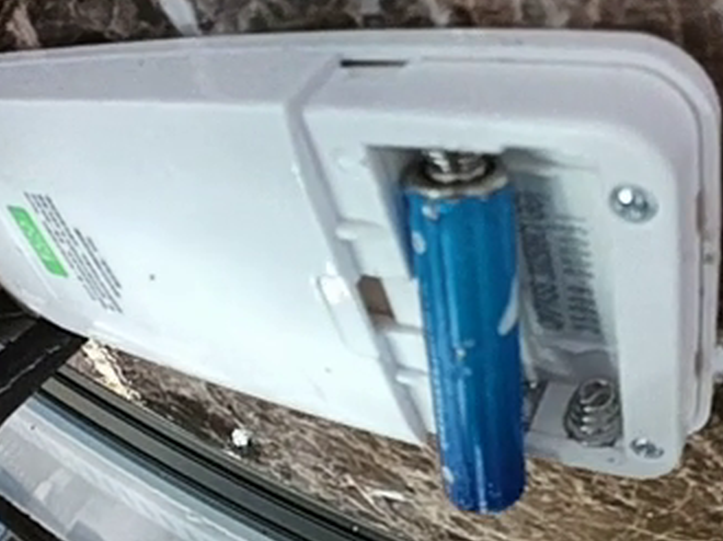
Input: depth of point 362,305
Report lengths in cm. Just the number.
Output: 8.4
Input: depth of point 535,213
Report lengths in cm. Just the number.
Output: 6.9
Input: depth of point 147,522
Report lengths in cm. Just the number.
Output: 32.7
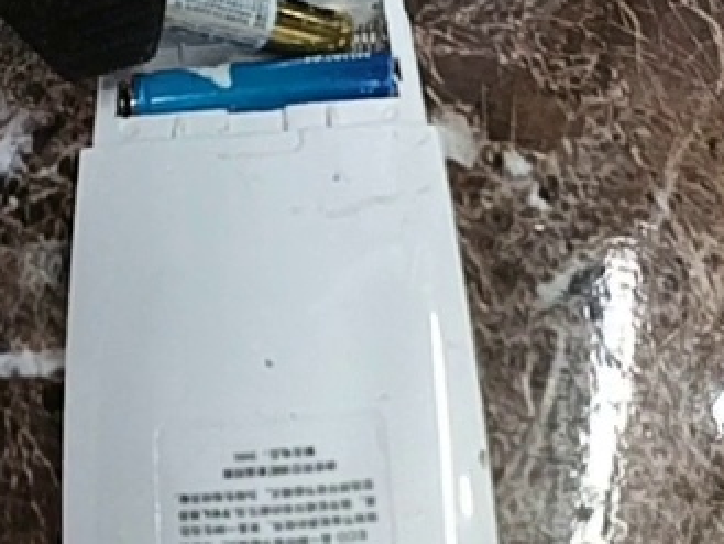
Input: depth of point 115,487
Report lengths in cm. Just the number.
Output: 8.9
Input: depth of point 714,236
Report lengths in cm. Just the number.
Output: 12.3
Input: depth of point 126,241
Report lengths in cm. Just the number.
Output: 10.1
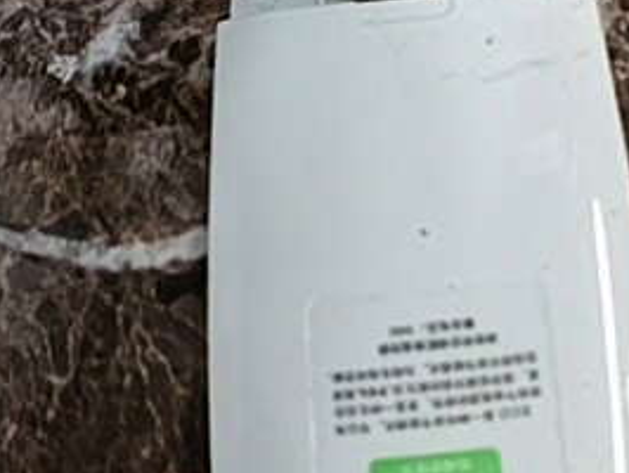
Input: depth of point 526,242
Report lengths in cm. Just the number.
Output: 9.4
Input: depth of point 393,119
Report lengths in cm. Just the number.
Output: 10.3
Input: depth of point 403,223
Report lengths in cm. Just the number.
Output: 9.8
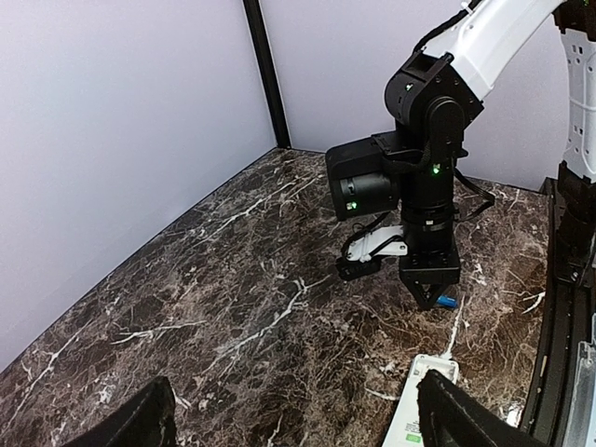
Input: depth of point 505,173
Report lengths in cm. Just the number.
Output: 60.7
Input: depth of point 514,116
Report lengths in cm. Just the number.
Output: 52.7
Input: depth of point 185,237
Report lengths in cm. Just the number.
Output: 62.3
